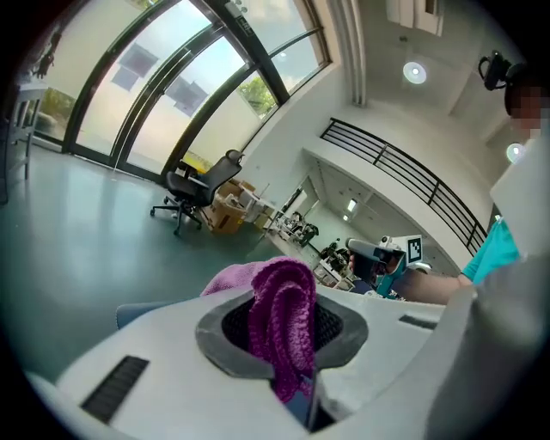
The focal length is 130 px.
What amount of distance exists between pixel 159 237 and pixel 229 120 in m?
2.135

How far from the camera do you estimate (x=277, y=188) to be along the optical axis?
3.539 m

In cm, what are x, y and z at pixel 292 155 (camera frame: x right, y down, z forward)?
(33.8, -160.0, 311.8)

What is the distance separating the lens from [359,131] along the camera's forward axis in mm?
2764

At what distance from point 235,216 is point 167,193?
46.71 inches

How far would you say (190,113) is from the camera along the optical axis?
1410mm

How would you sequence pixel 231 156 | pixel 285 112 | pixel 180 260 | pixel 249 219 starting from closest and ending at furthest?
pixel 180 260, pixel 231 156, pixel 285 112, pixel 249 219

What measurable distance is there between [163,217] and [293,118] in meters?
2.984

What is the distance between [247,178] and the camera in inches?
104.58

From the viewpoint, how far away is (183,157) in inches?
70.98

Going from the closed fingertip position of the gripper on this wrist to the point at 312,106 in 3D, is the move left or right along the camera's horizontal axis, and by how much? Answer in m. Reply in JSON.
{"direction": "right", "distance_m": 0.771}

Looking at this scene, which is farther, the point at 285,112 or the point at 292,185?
the point at 292,185

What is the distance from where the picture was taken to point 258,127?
7.741 feet

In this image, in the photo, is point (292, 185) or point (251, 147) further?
point (292, 185)

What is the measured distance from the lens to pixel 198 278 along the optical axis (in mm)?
1071

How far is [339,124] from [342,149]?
102.4cm

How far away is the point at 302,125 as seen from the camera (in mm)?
2706

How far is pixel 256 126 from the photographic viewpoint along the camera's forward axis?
7.644 feet

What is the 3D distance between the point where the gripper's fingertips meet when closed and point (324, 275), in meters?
2.991

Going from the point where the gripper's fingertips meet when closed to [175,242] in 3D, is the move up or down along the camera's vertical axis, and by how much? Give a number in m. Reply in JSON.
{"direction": "down", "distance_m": 0.217}

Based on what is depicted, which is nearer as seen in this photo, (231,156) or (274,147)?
(231,156)

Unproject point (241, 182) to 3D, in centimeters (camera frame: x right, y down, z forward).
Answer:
(-71.1, -65.8, 232.6)

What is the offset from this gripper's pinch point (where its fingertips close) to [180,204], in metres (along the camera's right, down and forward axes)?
(-1.325, -0.225, 1.372)

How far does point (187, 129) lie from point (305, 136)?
262.8 cm

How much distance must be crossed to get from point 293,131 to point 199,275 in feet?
10.401

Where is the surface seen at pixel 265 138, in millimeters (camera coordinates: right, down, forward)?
(-264, -1570, 2344)

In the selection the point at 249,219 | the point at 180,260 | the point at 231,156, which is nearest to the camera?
the point at 180,260
